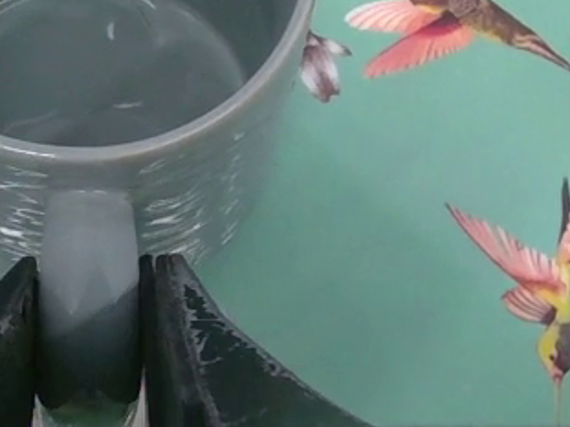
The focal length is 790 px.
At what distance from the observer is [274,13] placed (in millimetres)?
167

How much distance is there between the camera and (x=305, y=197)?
0.746ft

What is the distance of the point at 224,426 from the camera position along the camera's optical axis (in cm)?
7.7

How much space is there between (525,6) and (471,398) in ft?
0.423

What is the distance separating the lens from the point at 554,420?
0.735 ft

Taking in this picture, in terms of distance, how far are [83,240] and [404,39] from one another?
0.156 m

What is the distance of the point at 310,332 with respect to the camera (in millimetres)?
215

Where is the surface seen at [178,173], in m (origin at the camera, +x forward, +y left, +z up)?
(0.144, 0.020, 0.007)

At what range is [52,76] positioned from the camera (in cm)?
18.0

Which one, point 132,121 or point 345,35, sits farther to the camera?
point 345,35

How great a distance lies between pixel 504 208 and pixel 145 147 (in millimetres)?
140

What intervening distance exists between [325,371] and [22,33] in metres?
0.115

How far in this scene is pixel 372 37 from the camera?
0.823 feet

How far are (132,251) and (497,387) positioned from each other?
0.126m

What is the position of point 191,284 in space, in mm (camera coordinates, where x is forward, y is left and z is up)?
(130, 16, -12)

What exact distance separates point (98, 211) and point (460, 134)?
0.144 meters

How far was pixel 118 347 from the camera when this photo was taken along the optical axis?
130mm

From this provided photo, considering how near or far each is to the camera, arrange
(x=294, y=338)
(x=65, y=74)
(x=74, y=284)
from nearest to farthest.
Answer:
1. (x=74, y=284)
2. (x=65, y=74)
3. (x=294, y=338)

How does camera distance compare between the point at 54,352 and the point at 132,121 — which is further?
the point at 132,121

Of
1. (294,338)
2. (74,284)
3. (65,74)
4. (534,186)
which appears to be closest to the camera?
(74,284)

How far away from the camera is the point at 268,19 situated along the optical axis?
17.1 centimetres

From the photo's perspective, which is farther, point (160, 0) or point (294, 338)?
point (294, 338)

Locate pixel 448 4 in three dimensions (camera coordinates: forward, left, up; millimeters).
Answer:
(262, -52, 68)
